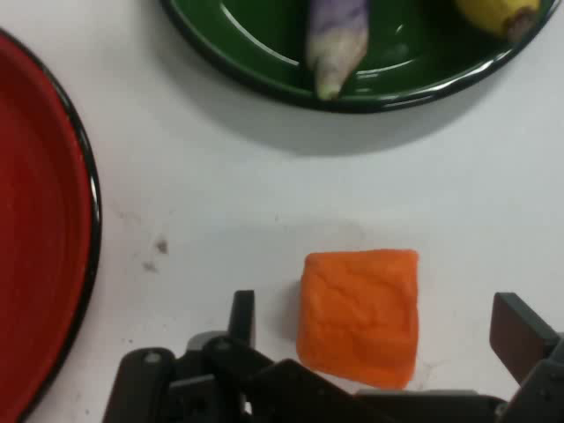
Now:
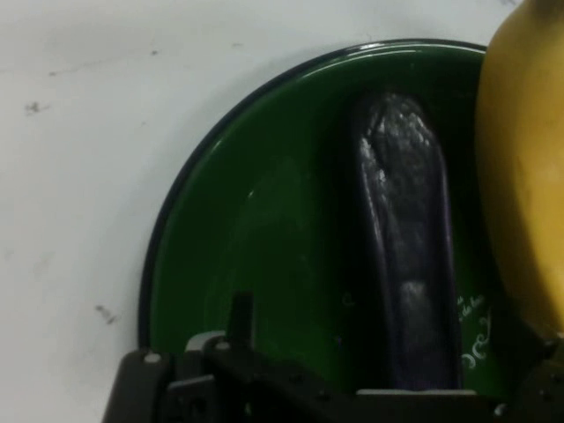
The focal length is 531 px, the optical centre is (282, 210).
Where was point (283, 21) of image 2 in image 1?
out of view
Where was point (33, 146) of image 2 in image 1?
out of view
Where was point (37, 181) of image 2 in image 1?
out of view
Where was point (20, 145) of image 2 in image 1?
out of view
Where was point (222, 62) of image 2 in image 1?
out of view
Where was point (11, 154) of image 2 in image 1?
out of view
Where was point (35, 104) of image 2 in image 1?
out of view
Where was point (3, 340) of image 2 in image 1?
out of view
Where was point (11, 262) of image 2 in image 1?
out of view
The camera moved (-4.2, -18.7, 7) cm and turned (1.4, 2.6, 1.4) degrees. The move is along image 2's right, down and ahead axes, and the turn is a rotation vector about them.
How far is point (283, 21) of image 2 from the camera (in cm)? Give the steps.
Same point in image 1: out of view, so can't triangulate
Estimated depth ~ 27.2 cm
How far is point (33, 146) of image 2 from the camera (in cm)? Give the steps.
Same point in image 1: out of view, so can't triangulate
Estimated depth ~ 25.3 cm
